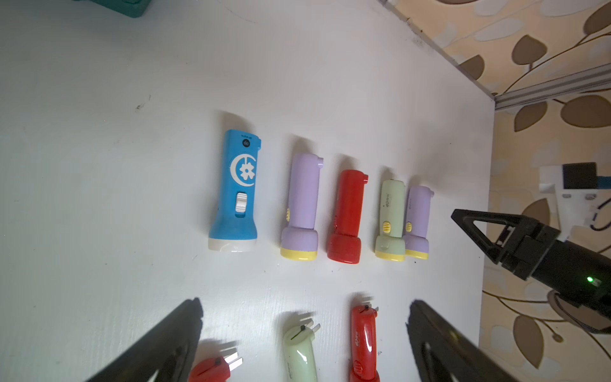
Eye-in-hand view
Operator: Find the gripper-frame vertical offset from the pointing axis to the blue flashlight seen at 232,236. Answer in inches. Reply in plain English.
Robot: The up/down move of the end effector in its own frame that lines it up with the blue flashlight seen at 232,236 is 1.5 in down.
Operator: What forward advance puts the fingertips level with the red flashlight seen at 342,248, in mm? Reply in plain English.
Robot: Along where the gripper points, the separation between its tips and the red flashlight seen at 342,248 is 159 mm.
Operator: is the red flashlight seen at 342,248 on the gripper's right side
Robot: yes
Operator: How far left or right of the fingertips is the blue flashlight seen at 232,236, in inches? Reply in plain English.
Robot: Centering the tool tip on the blue flashlight seen at 232,236 calls for a sideways translation of 2.7 in left.
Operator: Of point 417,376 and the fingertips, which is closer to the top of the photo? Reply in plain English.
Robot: The fingertips are nearer the top of the photo than point 417,376.
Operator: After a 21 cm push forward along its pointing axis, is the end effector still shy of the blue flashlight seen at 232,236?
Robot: no
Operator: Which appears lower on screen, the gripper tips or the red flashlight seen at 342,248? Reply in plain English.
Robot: The gripper tips are lower in the photo.
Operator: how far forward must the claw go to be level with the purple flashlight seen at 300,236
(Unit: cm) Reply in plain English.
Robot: The gripper's remaining advance to be level with the purple flashlight seen at 300,236 is 13.6 cm.
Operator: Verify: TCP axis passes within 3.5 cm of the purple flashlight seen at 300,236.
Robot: no
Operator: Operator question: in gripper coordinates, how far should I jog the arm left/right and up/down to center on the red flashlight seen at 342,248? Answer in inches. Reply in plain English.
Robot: To line the gripper up with the red flashlight seen at 342,248 in its own frame, it should move 2.0 in right and 4.1 in down.
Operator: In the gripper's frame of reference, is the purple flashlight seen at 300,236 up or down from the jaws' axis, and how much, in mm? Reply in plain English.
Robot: For the arm to point straight at the purple flashlight seen at 300,236, its up/down shift in gripper coordinates is 68 mm down.
